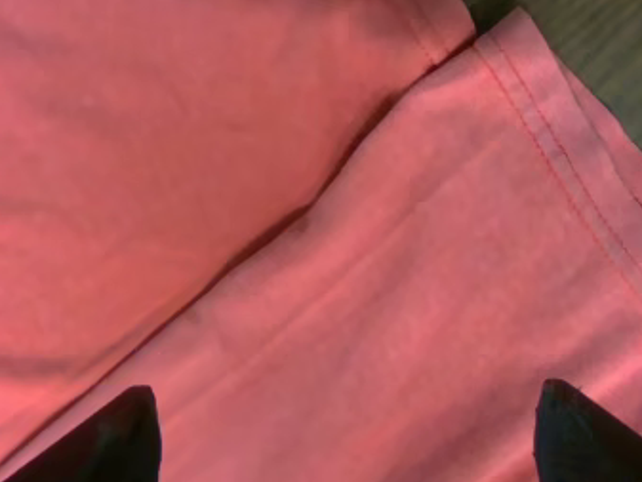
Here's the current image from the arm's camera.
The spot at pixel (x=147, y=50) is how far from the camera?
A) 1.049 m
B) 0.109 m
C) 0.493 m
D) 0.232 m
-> D
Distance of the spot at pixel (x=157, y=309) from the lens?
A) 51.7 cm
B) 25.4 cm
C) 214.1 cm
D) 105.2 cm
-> B
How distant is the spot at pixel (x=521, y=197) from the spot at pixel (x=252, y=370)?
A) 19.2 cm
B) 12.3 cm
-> B
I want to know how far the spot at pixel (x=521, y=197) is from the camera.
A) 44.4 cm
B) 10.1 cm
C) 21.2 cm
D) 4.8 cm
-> C
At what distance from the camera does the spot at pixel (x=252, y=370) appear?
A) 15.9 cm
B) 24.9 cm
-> B
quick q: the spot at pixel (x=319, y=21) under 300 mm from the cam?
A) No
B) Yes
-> B
